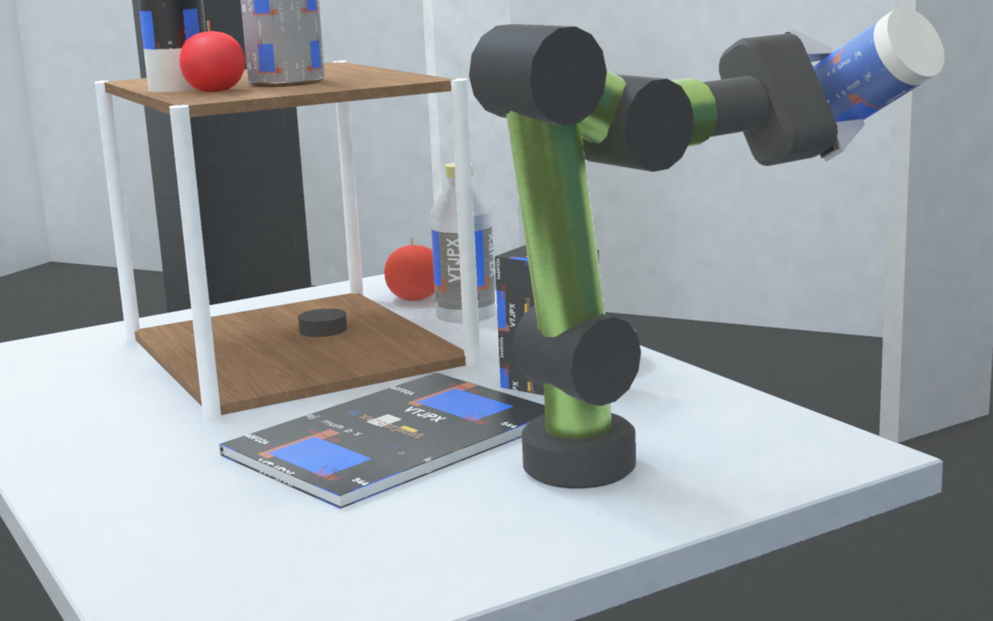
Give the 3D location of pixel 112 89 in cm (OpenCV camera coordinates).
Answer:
(-39.6, -22.7, 135.9)

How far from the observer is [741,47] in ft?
3.549

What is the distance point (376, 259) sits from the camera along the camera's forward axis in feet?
15.470

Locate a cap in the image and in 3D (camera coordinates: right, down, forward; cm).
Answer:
(322, 322), at (-18.5, 1.3, 140.4)

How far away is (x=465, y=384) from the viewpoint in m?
1.232

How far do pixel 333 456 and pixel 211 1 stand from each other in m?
2.226

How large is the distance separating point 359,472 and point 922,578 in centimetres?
175.3

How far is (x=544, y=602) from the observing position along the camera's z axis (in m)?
0.859

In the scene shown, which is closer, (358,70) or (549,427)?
(549,427)

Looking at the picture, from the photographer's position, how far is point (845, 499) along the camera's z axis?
0.991m

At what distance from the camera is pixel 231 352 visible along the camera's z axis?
136.7 cm

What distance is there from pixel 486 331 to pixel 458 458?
14.62 inches

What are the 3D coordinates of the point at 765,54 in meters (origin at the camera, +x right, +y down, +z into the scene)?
(0.219, -0.208, 1.075)

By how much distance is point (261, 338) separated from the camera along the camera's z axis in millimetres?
1414

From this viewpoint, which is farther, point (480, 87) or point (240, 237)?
point (240, 237)

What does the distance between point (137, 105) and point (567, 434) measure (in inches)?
171.03

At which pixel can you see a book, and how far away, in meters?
[384,438], 1.106 meters

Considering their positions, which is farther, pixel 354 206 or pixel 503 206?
pixel 503 206

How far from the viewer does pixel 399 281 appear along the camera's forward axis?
5.065 ft
